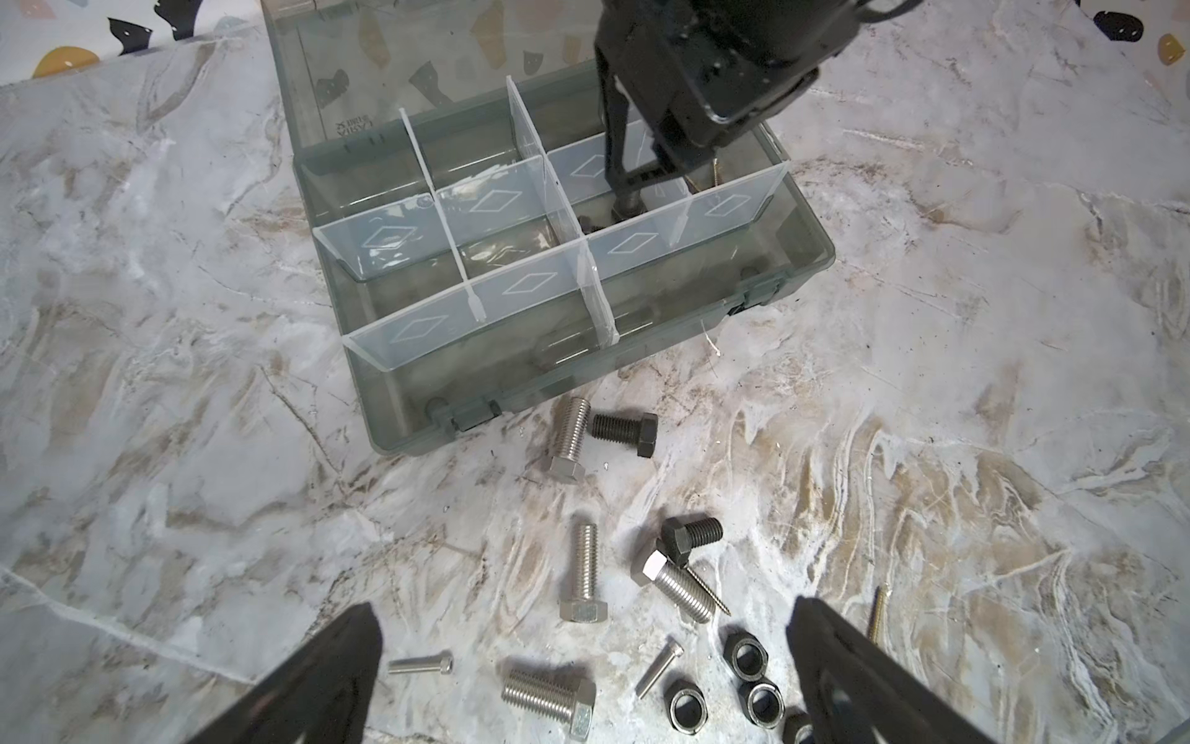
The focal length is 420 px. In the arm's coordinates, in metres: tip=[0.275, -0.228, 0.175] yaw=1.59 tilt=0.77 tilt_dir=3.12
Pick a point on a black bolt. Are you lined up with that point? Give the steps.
Black bolt: at (634, 432)
Spot straight below the gripper: (572, 574)
Error right in the image: about 0.037 m
Error up in the image: about 0.077 m
Image right, in the arm's axes = (cos(yaw), sin(yaw)) = (cos(1.59), sin(1.59)) = (-0.019, 1.000)
Image up, in the arm's axes = (-sin(yaw), cos(yaw)) = (-1.000, -0.019)
Move = error right * image right + error up * image up = 0.037 * (-0.019, 1.000) + 0.077 * (-1.000, -0.019) = (-0.078, 0.036) m
New position = tip + move = (0.275, -0.228) + (-0.078, 0.036) = (0.197, -0.192) m
Length of the move = sqrt((-0.078)^2 + 0.036^2) = 0.086 m
Lined up (within 0.02 m)? 0.086 >= 0.02, so no
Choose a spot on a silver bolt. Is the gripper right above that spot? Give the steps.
Silver bolt: at (671, 652)
Spot straight below the gripper: (572, 574)
Error right in the image: about 0.057 m
Error up in the image: about -0.040 m
Image right, in the arm's axes = (cos(yaw), sin(yaw)) = (cos(1.59), sin(1.59)) = (-0.019, 1.000)
Image up, in the arm's axes = (-sin(yaw), cos(yaw)) = (-1.000, -0.019)
Move = error right * image right + error up * image up = 0.057 * (-0.019, 1.000) + (-0.040) * (-1.000, -0.019) = (0.039, 0.058) m
New position = tip + move = (0.275, -0.228) + (0.039, 0.058) = (0.314, -0.170) m
Length of the move = sqrt(0.039^2 + 0.058^2) = 0.070 m
Lined up (within 0.02 m)? 0.070 >= 0.02, so no
